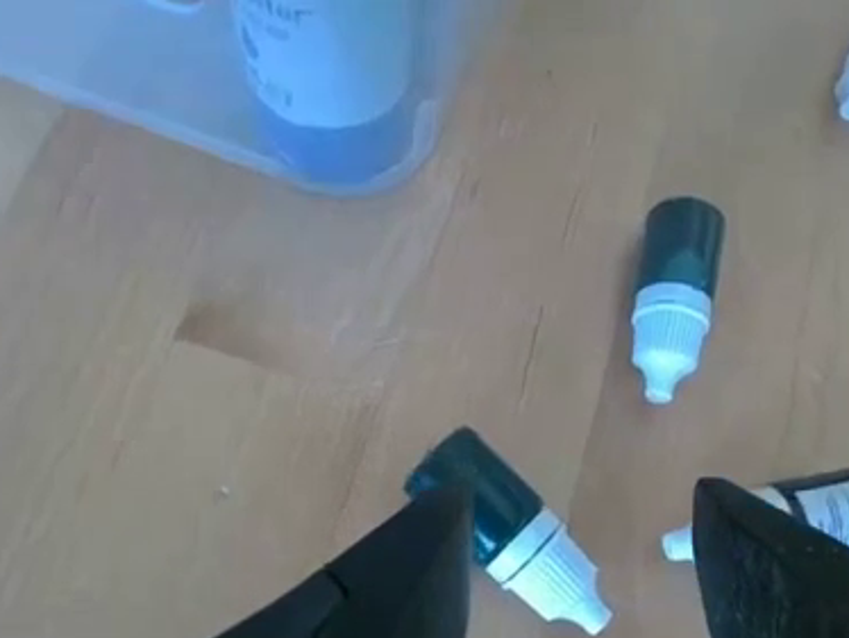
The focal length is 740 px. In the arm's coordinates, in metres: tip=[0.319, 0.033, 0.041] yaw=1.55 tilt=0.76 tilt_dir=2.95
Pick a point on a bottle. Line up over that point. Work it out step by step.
Bottle: pixel (534, 559)
Going straight down, the gripper lands at: (533, 575)
Gap right in the picture ≈ 0.000 m
Gap up in the picture ≈ 0.003 m
Picture right, in the arm's axes = (cos(yaw), sin(yaw)) = (cos(1.55), sin(1.55)) = (0.021, 1.000)
Picture up, in the arm's axes = (-sin(yaw), cos(yaw)) = (-1.000, 0.021)
Move = gap right × picture right + gap up × picture up = 0.000 × (0.021, 1.000) + 0.003 × (-1.000, 0.021) = (-0.003, 0.000) m
Target = tip + move = (0.319, 0.033) + (-0.003, 0.000) = (0.316, 0.033) m
Distance to move = √((-0.003)² + 0.000²) = 0.003 m
Already lined up (within 0.02 m)? 0.003 < 0.02, so yes
